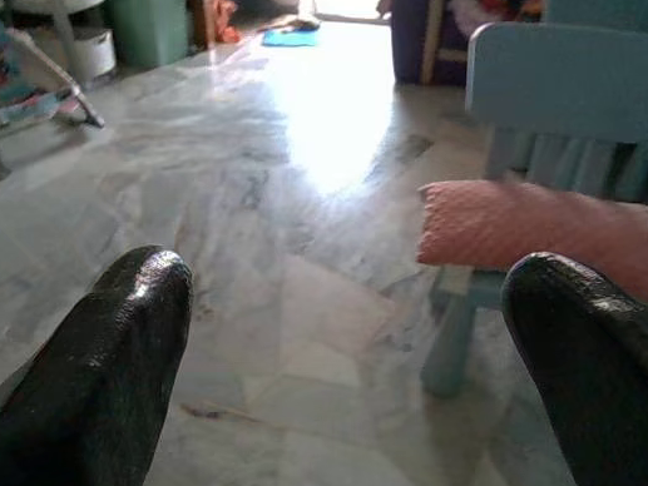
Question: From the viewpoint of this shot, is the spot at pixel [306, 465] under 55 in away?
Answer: Yes

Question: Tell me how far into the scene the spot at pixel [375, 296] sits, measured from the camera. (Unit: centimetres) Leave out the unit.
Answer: 126.7

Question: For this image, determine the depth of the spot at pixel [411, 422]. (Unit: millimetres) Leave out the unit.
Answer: 983

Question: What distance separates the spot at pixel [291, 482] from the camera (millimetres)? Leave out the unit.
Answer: 887

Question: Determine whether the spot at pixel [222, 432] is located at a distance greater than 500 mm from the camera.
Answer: Yes

